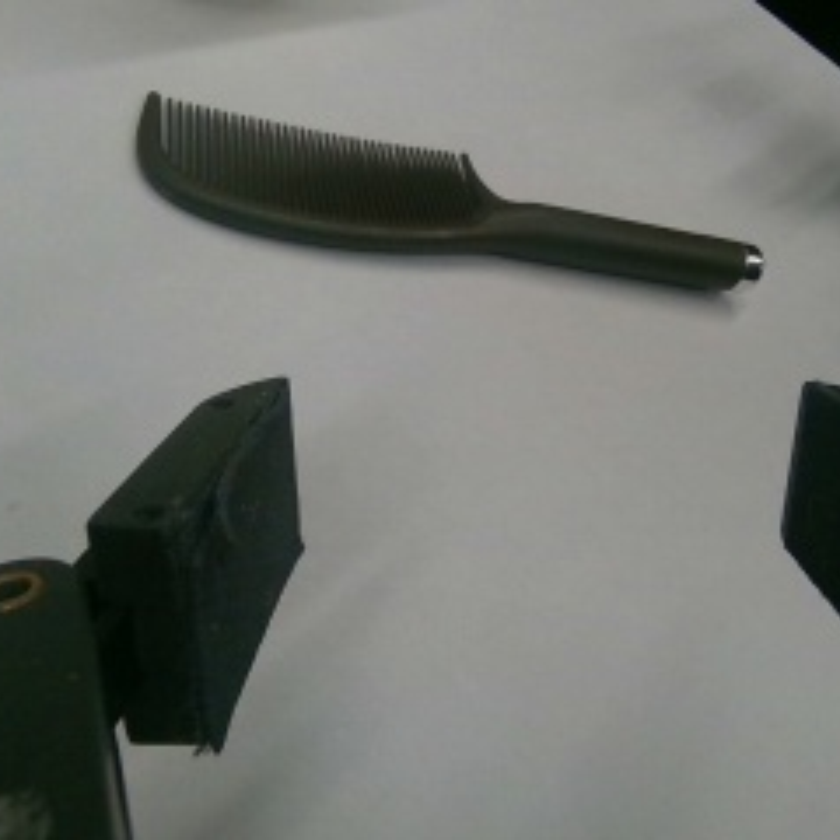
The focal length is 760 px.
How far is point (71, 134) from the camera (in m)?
0.207
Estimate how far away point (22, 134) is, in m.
0.200
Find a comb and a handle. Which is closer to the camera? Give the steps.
Comb: at (288, 183), depth ≈ 22.6 cm
Handle: at (530, 232), depth ≈ 25.2 cm
Compare the depths: 22.6 < 25.2
Closer: comb
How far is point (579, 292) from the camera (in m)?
0.264
